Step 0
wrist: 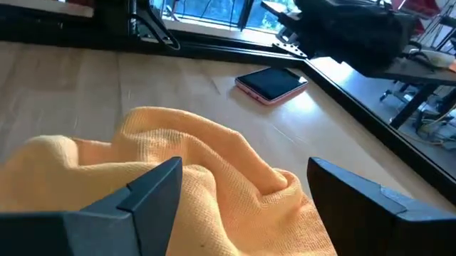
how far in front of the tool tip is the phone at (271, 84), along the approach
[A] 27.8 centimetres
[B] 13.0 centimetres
A
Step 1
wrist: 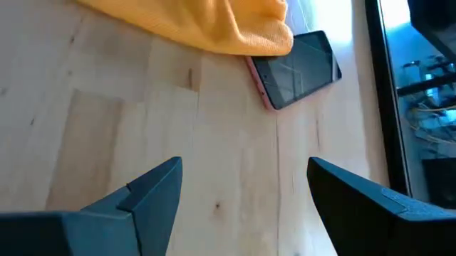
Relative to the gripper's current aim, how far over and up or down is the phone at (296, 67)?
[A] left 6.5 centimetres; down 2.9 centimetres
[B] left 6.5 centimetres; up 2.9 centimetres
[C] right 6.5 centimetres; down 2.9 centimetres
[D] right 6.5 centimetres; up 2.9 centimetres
D
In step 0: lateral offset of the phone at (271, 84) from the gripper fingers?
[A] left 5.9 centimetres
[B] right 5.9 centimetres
B
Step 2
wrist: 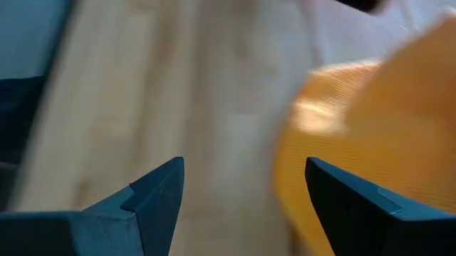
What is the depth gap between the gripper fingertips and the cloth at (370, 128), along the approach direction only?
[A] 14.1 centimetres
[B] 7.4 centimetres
B
